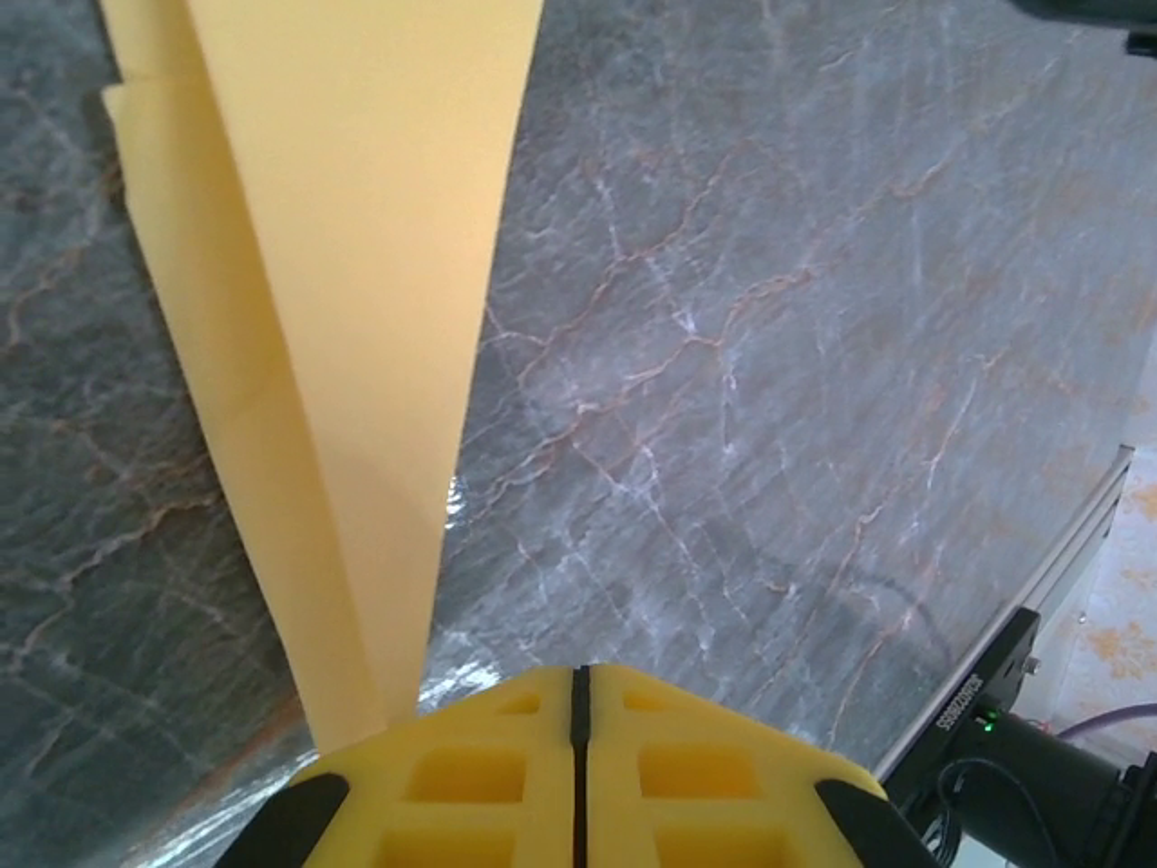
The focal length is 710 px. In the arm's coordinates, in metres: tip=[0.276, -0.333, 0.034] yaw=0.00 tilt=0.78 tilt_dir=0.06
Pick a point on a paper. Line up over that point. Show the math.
Paper: pixel (315, 234)
Going straight down, the gripper lands at: (481, 627)
Offset right in the picture ≈ -0.016 m
Offset up in the picture ≈ 0.060 m
Picture right, in the arm's axes = (cos(yaw), sin(yaw)) = (cos(0.00), sin(0.00)) = (1.000, 0.000)
Picture up, in the arm's axes = (-sin(yaw), cos(yaw)) = (0.000, 1.000)
Move = offset right × picture right + offset up × picture up = -0.016 × (1.000, 0.000) + 0.060 × (0.000, 1.000) = (-0.016, 0.060) m
New position = tip + move = (0.276, -0.333) + (-0.016, 0.060) = (0.260, -0.273) m
Length of the move = √((-0.016)² + 0.060²) = 0.062 m
Lined up to begin with (within 0.02 m)? 0.062 ≥ 0.02, so no
